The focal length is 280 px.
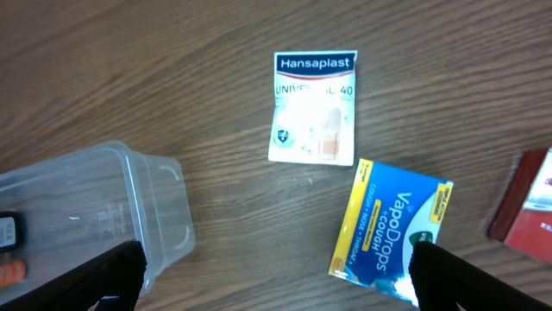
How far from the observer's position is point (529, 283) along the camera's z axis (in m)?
0.244

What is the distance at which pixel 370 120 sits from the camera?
28.3 centimetres

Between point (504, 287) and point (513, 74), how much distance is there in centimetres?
27.9

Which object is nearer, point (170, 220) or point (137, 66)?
point (170, 220)

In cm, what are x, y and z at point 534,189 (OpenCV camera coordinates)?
(20.9, 2.8, 22.2)

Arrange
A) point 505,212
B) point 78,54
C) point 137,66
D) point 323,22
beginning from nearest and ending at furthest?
point 505,212
point 323,22
point 137,66
point 78,54

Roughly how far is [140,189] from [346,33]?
25.3cm

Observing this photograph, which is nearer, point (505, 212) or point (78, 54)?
point (505, 212)

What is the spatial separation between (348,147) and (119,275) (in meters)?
0.208

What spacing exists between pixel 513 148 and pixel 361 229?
15.8 cm

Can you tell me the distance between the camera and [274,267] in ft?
0.975

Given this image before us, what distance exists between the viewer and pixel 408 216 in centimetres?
24.2

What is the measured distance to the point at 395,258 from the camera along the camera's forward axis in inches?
9.56

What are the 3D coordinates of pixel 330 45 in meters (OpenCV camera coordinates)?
(0.061, -0.116, 0.298)

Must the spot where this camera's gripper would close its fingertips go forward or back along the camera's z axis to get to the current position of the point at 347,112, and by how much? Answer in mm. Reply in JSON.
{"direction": "forward", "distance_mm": 157}

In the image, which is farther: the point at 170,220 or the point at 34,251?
the point at 34,251

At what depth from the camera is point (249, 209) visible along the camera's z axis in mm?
307

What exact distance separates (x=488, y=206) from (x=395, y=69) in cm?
15.5

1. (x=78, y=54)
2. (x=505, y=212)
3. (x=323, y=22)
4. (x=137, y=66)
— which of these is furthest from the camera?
(x=78, y=54)

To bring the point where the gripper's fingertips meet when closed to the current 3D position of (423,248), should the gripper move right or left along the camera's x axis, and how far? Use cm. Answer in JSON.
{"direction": "right", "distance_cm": 4.7}

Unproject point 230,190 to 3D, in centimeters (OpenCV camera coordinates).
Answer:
(-4.8, 4.0, 31.4)

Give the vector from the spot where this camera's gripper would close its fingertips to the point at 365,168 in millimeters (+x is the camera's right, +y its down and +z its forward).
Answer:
(84, -22, 162)

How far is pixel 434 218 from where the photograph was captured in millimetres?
237

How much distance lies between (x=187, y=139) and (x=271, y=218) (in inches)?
5.28

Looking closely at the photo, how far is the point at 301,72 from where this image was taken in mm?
261

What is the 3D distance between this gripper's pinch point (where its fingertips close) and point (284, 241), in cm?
21.0

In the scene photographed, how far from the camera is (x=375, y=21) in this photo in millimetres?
288
